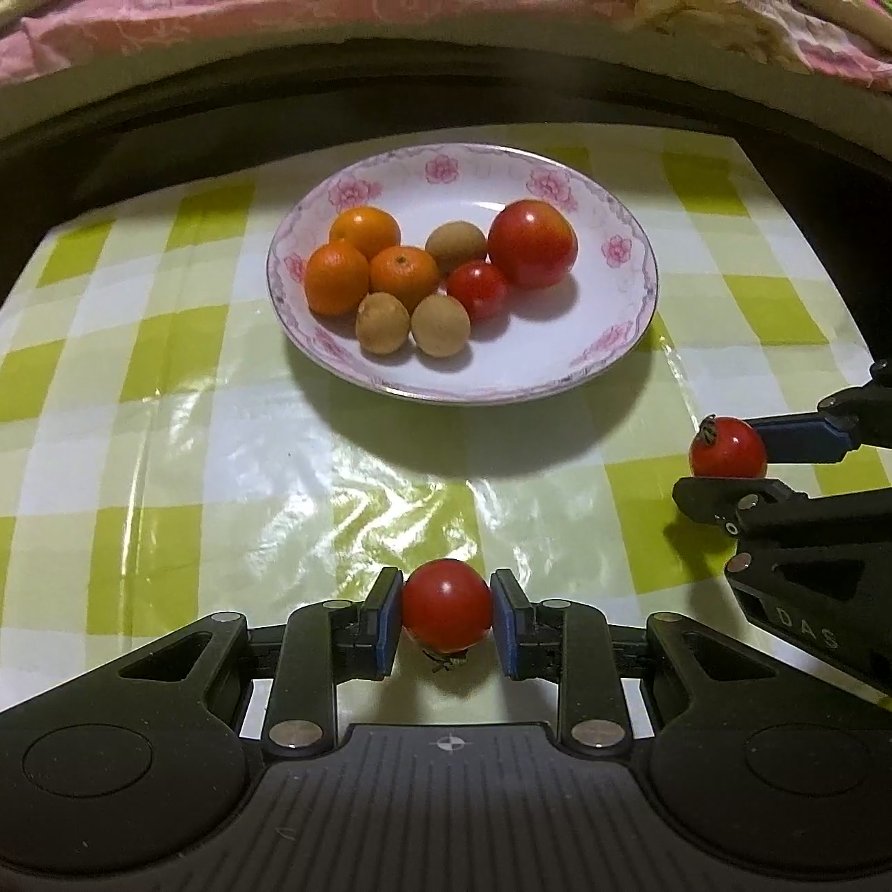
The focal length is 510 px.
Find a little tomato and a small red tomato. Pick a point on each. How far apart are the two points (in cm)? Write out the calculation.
Little tomato: pixel (477, 289), depth: about 21.2 cm
Small red tomato: pixel (444, 606), depth: about 13.6 cm
Offset in the image plane: about 11.4 cm
Depth offset = 21.2 - 13.6 = 7.6 cm
Straight-line distance = sqrt(offset in the image plane^2 + depth offset^2) = sqrt(11.4^2 + 7.6^2) = 13.7 cm
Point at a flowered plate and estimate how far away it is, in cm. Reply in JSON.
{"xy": [589, 357], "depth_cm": 19.9}
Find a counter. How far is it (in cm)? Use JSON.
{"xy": [73, 481], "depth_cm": 19.2}
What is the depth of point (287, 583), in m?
0.18
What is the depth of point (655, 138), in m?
0.28
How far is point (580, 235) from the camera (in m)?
0.25
